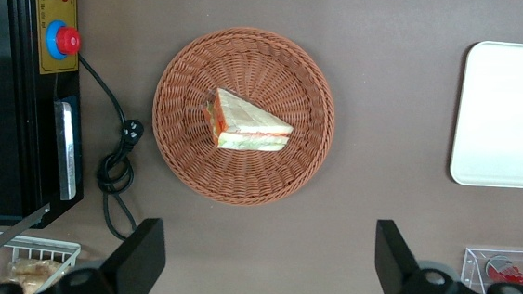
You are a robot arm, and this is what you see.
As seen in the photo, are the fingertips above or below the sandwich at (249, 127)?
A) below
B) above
A
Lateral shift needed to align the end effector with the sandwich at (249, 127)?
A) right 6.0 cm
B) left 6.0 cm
B
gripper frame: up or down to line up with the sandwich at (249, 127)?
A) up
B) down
B
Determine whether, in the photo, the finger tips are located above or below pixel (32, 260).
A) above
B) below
A
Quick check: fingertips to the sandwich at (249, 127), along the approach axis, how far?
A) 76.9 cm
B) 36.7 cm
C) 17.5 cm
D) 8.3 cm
B
